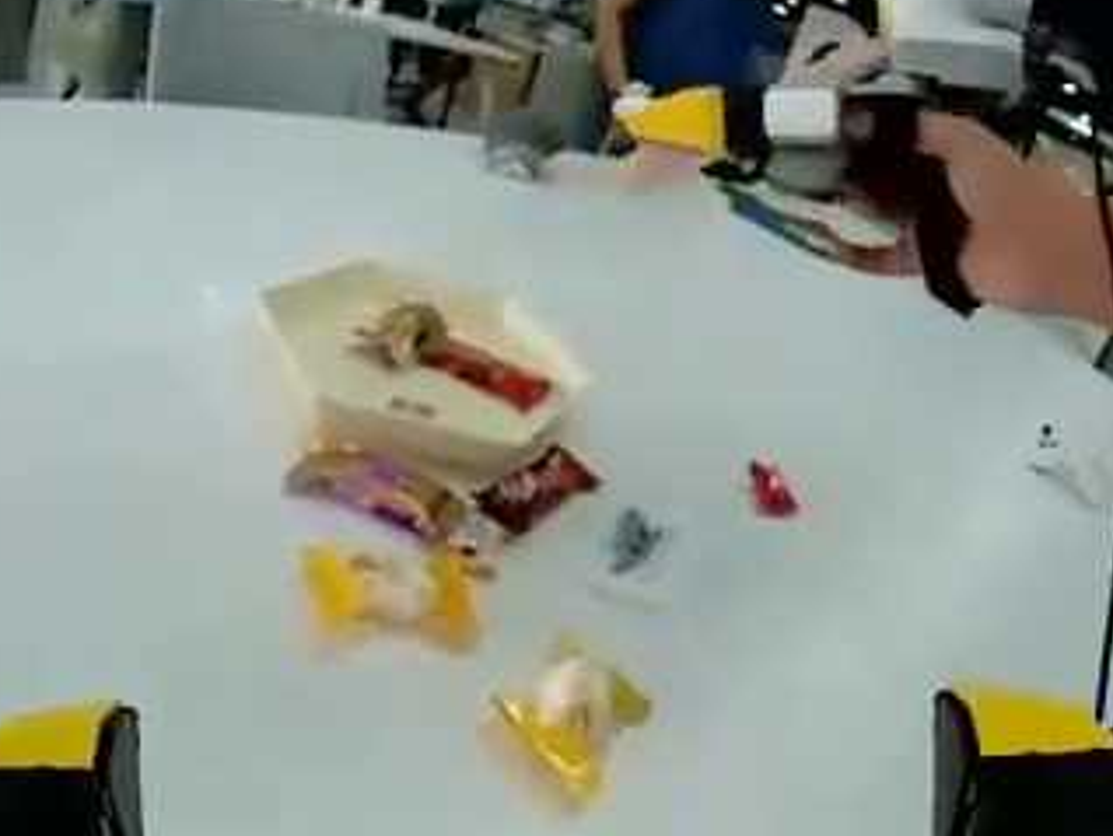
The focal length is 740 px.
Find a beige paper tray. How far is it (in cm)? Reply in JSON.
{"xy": [477, 438], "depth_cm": 38.6}
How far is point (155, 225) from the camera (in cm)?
56.4
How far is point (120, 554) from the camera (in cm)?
27.7
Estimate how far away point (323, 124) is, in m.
1.023
